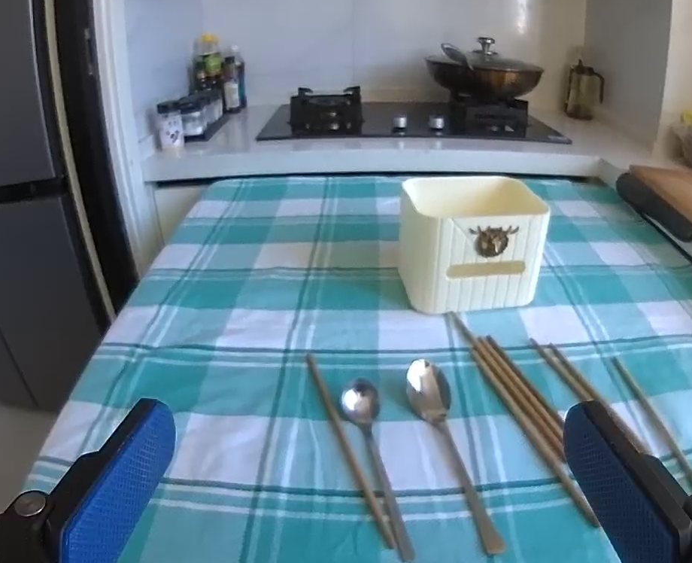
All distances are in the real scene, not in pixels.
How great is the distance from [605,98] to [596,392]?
1.187 m

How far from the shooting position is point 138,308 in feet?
1.853

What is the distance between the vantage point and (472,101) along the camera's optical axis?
3.647 ft

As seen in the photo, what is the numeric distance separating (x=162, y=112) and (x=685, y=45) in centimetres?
129.7

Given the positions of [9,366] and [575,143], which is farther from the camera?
[9,366]

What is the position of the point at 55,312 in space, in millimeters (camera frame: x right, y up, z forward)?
(-788, -87, 1081)

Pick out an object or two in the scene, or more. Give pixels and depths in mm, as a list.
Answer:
- cream utensil holder (474,241): 496 mm
- teal checked tablecloth (235,317): 550 mm

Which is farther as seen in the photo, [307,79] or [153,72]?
[307,79]

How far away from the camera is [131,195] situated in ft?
3.029

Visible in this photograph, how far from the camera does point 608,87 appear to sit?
3.869ft

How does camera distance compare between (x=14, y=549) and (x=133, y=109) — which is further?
(x=133, y=109)

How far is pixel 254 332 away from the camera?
52.7 centimetres

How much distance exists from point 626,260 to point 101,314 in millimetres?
1175

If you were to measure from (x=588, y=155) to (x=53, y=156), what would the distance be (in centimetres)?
120.8

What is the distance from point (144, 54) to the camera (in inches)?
35.80

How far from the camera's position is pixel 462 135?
1.020 metres

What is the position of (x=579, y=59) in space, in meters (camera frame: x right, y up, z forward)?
(0.736, 0.704, 1.223)

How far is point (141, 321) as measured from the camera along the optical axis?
54.5 cm
